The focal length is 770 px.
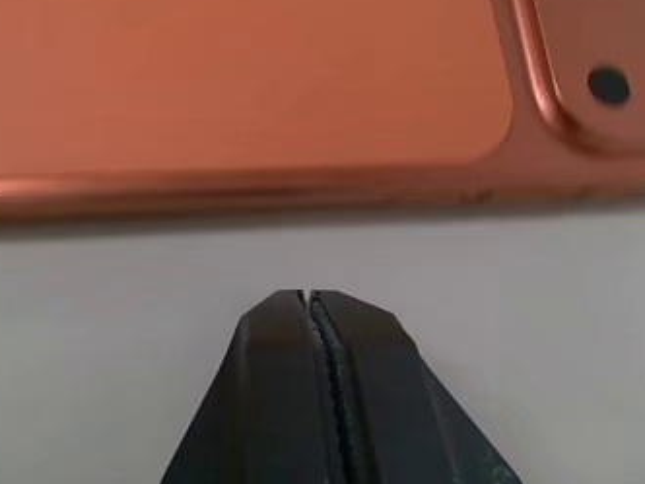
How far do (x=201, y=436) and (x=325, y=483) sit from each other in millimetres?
14

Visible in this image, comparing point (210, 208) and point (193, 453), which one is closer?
point (193, 453)

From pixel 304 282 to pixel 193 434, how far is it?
1.59 inches

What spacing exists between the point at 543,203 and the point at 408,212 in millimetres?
23

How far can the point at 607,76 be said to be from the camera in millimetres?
122

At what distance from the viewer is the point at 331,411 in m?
0.069

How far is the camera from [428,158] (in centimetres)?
11.4

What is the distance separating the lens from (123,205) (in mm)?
101

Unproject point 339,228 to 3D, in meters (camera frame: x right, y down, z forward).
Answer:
(0.002, -0.002, 0.112)

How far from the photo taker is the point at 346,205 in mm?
111

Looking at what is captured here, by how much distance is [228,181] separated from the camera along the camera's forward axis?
0.342ft

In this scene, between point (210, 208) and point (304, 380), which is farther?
point (210, 208)

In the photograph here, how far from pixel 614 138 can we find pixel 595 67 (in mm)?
12

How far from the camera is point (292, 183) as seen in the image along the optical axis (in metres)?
0.107

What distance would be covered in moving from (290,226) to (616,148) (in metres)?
0.051

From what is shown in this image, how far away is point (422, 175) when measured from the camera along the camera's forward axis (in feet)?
0.371

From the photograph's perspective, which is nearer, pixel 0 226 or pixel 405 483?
pixel 405 483

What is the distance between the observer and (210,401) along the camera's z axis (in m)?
0.072

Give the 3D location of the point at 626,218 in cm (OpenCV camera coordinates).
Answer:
(4.8, -0.4, 12.7)

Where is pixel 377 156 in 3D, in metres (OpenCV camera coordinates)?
(0.008, -0.012, 0.111)
